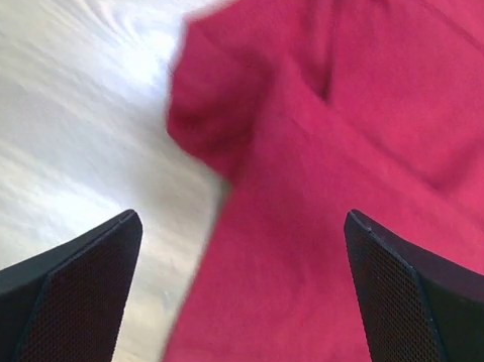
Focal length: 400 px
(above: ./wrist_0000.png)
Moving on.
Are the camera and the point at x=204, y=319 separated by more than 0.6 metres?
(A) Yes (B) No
(B)
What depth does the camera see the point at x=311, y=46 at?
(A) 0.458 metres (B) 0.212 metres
(B)
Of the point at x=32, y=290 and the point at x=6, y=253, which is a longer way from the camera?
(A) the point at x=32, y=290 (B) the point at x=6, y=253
(B)
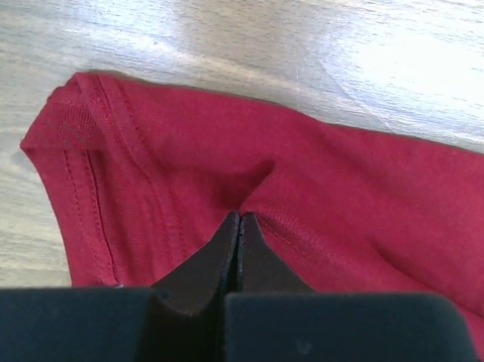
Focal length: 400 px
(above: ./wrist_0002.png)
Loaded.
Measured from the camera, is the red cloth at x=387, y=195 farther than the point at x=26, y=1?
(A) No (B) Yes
(B)
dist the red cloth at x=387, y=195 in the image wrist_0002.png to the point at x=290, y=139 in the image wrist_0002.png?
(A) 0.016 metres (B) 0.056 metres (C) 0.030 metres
(B)
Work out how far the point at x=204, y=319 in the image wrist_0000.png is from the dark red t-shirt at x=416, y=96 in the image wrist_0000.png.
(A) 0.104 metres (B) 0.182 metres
(B)
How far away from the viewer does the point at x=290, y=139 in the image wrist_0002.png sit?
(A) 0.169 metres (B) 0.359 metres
(A)
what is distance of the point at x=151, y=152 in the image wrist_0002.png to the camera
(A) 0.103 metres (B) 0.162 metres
(B)
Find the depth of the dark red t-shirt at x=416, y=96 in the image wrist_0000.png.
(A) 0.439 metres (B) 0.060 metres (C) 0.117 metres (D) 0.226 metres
(D)
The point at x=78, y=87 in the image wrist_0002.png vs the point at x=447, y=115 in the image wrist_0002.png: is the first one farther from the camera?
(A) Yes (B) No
(B)
